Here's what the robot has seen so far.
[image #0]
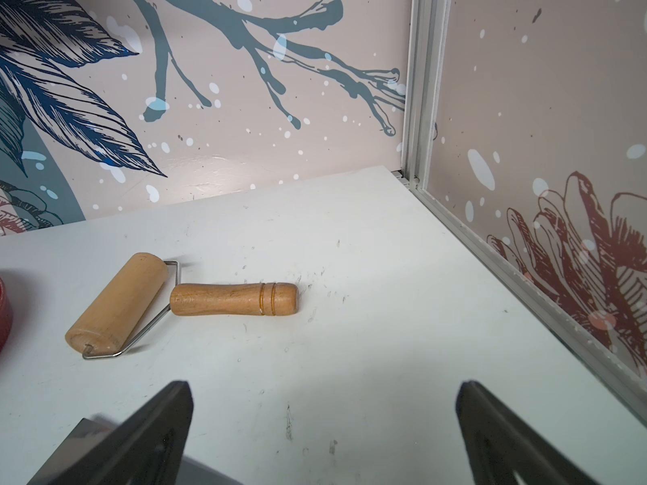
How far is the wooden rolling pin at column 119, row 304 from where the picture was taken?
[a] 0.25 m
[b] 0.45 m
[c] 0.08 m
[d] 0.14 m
[a] 0.25 m
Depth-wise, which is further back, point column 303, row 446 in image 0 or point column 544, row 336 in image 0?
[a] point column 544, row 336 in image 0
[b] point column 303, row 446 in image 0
[a] point column 544, row 336 in image 0
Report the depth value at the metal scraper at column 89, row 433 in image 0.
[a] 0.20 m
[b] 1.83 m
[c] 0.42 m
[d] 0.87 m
[a] 0.20 m
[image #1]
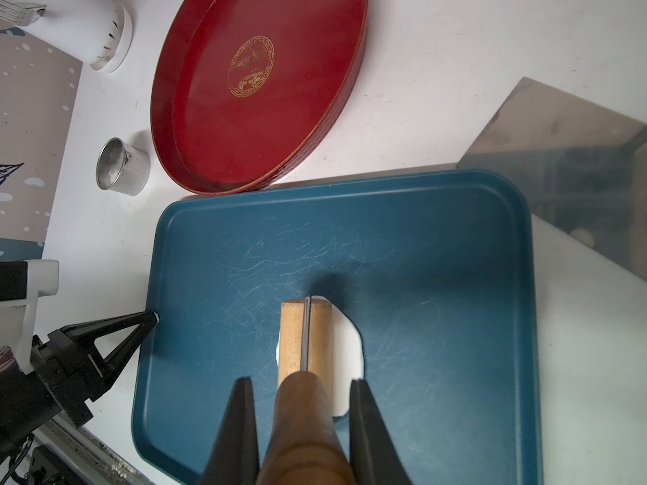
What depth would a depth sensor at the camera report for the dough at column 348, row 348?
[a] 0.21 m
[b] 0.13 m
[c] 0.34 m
[a] 0.21 m
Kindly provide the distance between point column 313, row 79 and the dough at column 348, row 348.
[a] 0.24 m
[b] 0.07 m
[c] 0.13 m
[a] 0.24 m
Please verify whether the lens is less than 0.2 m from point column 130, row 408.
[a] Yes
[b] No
[b] No
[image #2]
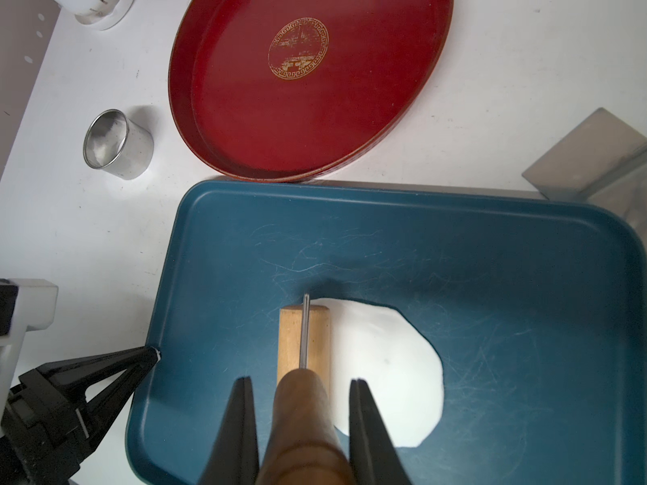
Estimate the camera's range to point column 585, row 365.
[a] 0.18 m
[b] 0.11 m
[a] 0.18 m
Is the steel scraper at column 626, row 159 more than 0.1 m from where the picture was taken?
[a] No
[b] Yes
[b] Yes
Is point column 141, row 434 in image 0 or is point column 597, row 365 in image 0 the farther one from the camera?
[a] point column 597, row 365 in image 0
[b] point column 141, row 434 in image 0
[a] point column 597, row 365 in image 0
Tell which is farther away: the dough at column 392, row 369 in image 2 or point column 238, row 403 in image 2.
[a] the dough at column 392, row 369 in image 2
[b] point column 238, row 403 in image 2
[a] the dough at column 392, row 369 in image 2
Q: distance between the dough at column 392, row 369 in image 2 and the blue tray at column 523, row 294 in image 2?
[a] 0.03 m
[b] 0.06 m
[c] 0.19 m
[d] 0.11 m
[d] 0.11 m
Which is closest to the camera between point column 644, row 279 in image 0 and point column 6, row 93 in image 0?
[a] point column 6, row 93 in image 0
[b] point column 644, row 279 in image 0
[b] point column 644, row 279 in image 0
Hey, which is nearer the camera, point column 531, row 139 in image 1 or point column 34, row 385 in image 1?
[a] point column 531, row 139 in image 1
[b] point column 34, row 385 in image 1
[a] point column 531, row 139 in image 1
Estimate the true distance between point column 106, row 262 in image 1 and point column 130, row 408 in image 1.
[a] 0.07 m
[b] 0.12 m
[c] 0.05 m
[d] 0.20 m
[d] 0.20 m
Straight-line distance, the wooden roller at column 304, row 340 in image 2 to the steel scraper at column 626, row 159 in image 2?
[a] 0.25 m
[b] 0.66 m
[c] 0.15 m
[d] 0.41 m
[a] 0.25 m
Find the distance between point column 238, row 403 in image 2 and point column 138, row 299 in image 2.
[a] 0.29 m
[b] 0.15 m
[a] 0.29 m
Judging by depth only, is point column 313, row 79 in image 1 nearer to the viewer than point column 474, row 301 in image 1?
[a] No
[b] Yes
[a] No
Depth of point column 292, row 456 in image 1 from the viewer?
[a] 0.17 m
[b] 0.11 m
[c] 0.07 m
[c] 0.07 m
